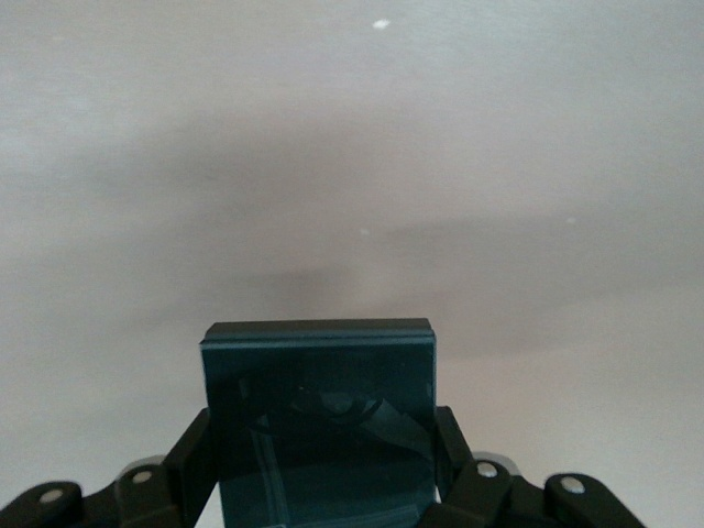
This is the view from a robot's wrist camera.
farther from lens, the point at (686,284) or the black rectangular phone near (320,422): point at (686,284)
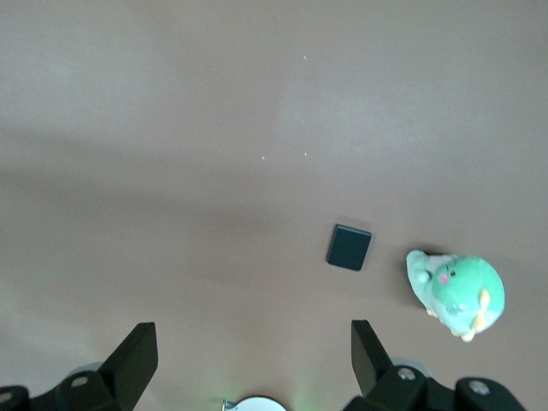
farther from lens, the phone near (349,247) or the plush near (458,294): phone
